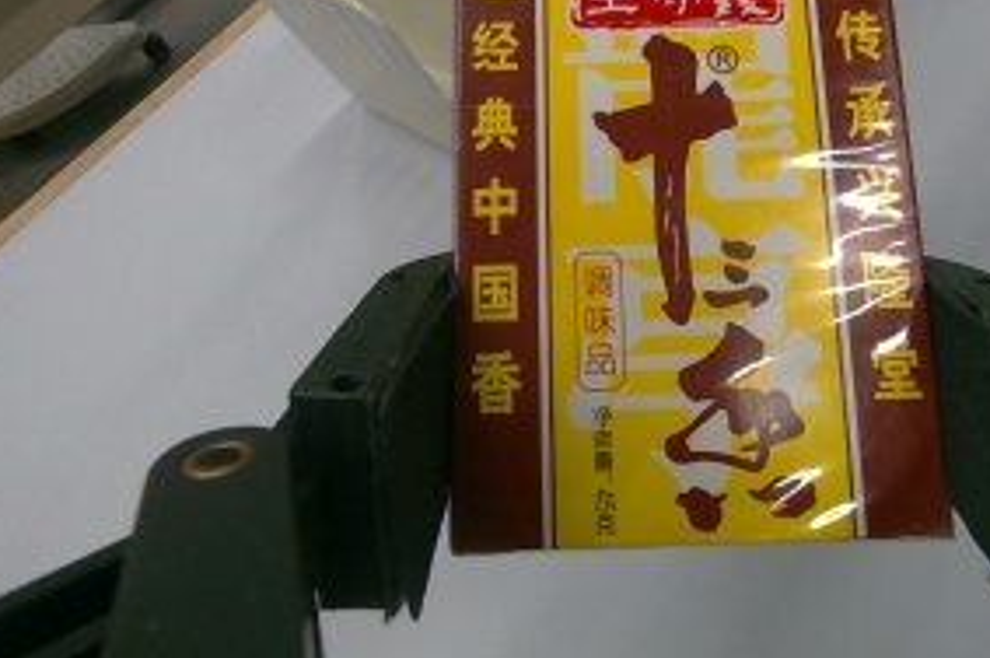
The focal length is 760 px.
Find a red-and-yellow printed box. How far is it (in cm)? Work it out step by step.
Location: (694, 404)
Opposite edges: (460, 199), (911, 199)
Apparent size = 911 - 460 = 451 px
Actual size ~ 5.1 cm
Depth = focal length * actual size / apparent size = 760 * 5.1 / 451 = 8.6 cm
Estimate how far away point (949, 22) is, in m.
0.263
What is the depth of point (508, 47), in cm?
8.9
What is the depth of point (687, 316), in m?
0.083
